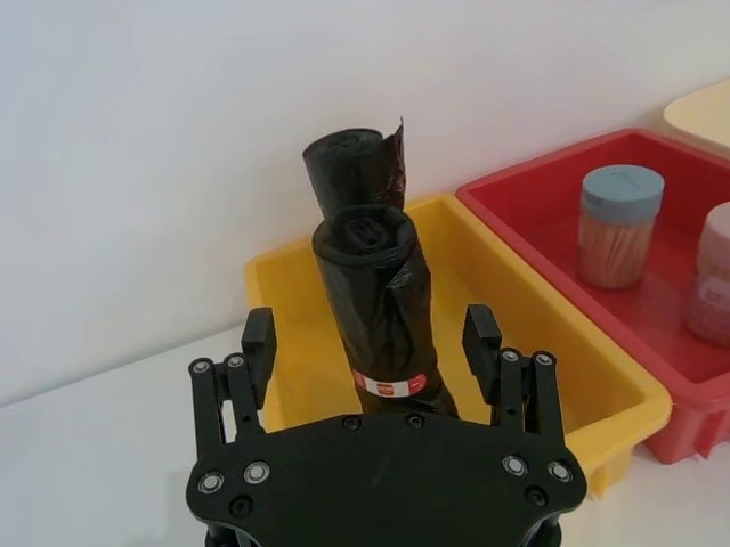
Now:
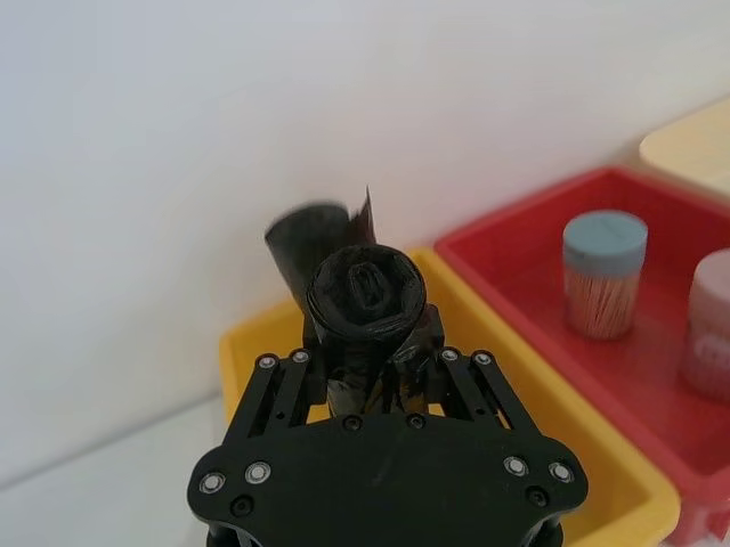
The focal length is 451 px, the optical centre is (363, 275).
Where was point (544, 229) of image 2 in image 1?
[564, 186]
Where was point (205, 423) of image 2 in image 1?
hidden
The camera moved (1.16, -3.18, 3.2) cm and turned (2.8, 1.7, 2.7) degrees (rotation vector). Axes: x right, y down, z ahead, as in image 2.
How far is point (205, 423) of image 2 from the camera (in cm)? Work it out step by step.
Match in image 1: hidden, so can't triangulate
Depth by eye ~ 36.7 cm
